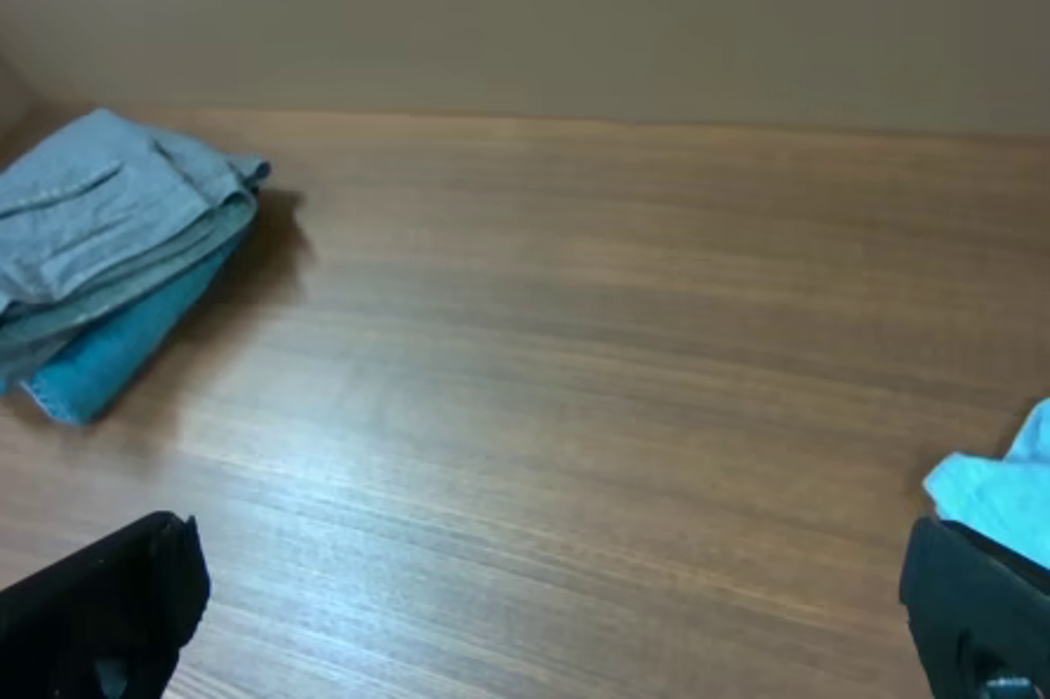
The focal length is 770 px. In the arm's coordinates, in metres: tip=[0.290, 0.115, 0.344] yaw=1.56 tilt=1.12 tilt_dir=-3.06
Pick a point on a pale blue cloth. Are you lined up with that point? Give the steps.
Pale blue cloth: pixel (1027, 500)
Spot straight below the gripper: below the picture
Error right in the picture: about 0.185 m
Error up in the picture: about 0.125 m
Picture right, in the arm's axes = (cos(yaw), sin(yaw)) = (cos(1.56), sin(1.56)) = (0.011, 1.000)
Picture up, in the arm's axes = (-sin(yaw), cos(yaw)) = (-1.000, 0.011)
Move = error right * picture right + error up * picture up = 0.185 * (0.011, 1.000) + 0.125 * (-1.000, 0.011) = (-0.123, 0.186) m
Target = tip + move = (0.290, 0.115) + (-0.123, 0.186) = (0.167, 0.301) m
Length of the move = sqrt((-0.123)^2 + 0.186^2) = 0.223 m
Lined up (within 0.02 m)? 0.223 >= 0.02, so no
